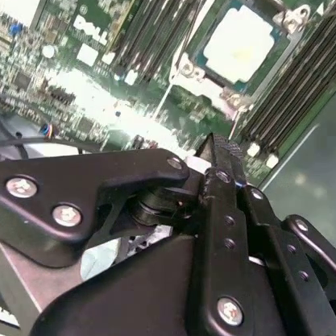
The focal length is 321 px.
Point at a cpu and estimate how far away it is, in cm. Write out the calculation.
Position in the image: (238, 41)
Edges: (220, 74), (258, 16)
Apparent size = sqrt((258 - 220)^2 + (74 - 16)^2) = 69 px
Real size: about 5.0 cm
Distance = focal length * real size / apparent size = 321 * 5.0 / 69 = 23.3 cm
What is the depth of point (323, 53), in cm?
25.3
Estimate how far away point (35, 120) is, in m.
0.272
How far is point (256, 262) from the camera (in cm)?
9.7
